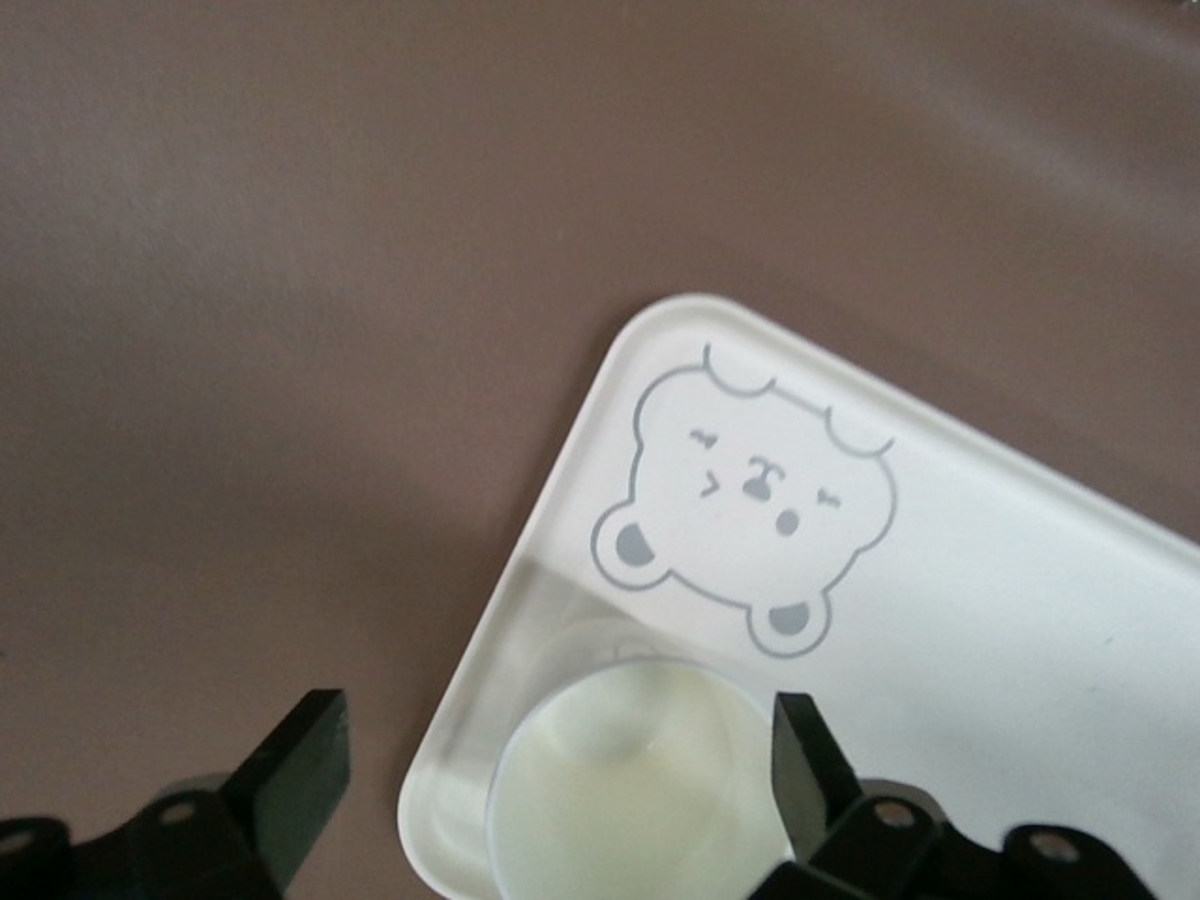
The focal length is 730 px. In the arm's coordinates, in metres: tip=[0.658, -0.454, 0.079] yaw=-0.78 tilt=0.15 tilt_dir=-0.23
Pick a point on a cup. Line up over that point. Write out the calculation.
Cup: at (630, 786)
Going straight down, the gripper lands at: (553, 690)
Error right in the picture: about 0.026 m
Error up in the picture: about -0.046 m
Picture right, in the arm's axes = (cos(yaw), sin(yaw)) = (cos(-0.78), sin(-0.78)) = (0.711, -0.703)
Picture up, in the arm's axes = (-sin(yaw), cos(yaw)) = (0.703, 0.711)
Move = error right * picture right + error up * picture up = 0.026 * (0.711, -0.703) + (-0.046) * (0.703, 0.711) = (-0.014, -0.051) m
New position = tip + move = (0.658, -0.454) + (-0.014, -0.051) = (0.644, -0.505) m
Distance to move = sqrt((-0.014)^2 + (-0.051)^2) = 0.053 m
Lined up before the move (within 0.02 m)? 0.053 >= 0.02, so no
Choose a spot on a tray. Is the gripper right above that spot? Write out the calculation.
Tray: at (756, 514)
Going straight down, the gripper lands at: (553, 690)
Error right in the picture: about 0.076 m
Error up in the picture: about 0.040 m
Picture right, in the arm's axes = (cos(yaw), sin(yaw)) = (cos(-0.78), sin(-0.78)) = (0.711, -0.703)
Picture up, in the arm's axes = (-sin(yaw), cos(yaw)) = (0.703, 0.711)
Move = error right * picture right + error up * picture up = 0.076 * (0.711, -0.703) + 0.040 * (0.703, 0.711) = (0.082, -0.025) m
New position = tip + move = (0.658, -0.454) + (0.082, -0.025) = (0.740, -0.479) m
Distance to move = sqrt(0.082^2 + (-0.025)^2) = 0.086 m
Lined up (within 0.02 m)? 0.086 >= 0.02, so no
